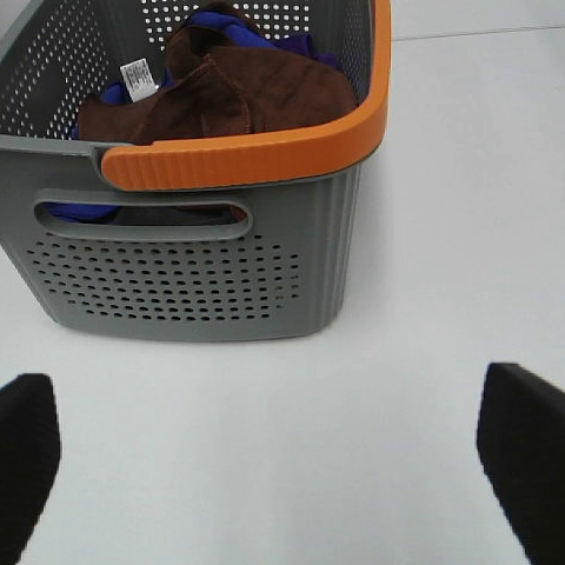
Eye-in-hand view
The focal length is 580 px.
With the gripper as reference, the dark brown towel at 227,88 sits to the left.
The fingertips would draw even with the dark brown towel at 227,88 after a forward move of thirty-seven centimetres.
